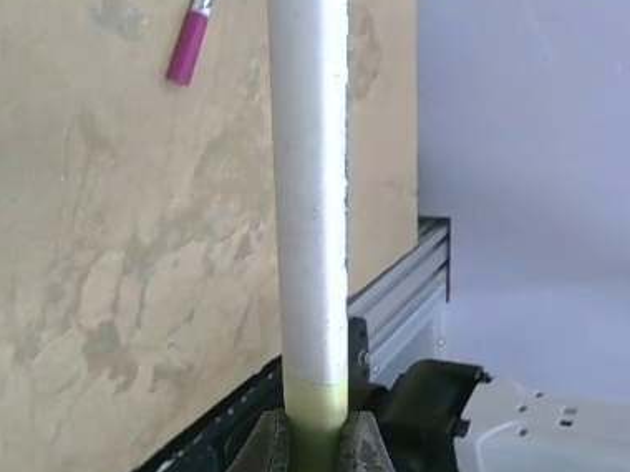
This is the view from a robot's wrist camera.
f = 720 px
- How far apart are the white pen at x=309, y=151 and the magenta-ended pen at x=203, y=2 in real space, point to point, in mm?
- 323mm
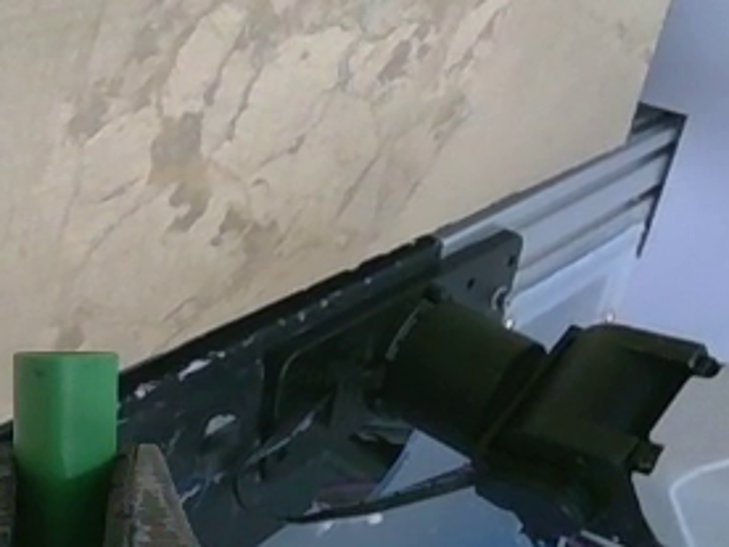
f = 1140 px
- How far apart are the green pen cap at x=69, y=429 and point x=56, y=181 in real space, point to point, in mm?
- 231mm
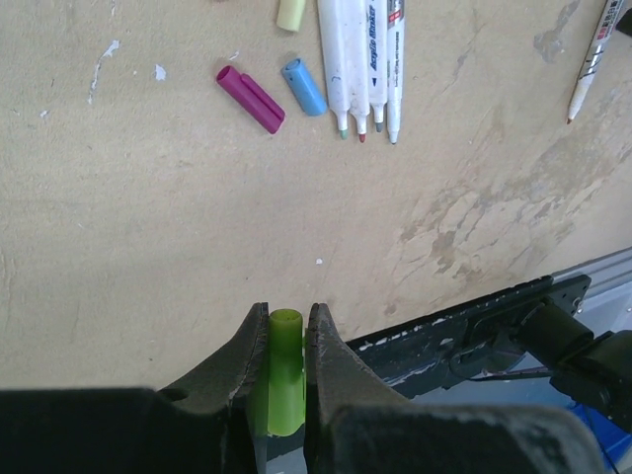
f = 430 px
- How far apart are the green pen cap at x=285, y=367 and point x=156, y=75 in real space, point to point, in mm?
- 153mm
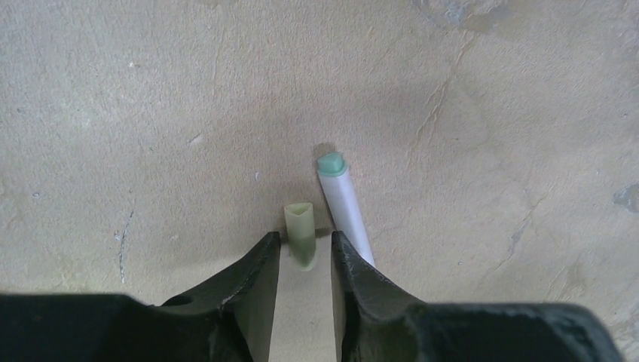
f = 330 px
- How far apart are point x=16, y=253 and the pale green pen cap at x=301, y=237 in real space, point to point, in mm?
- 116mm
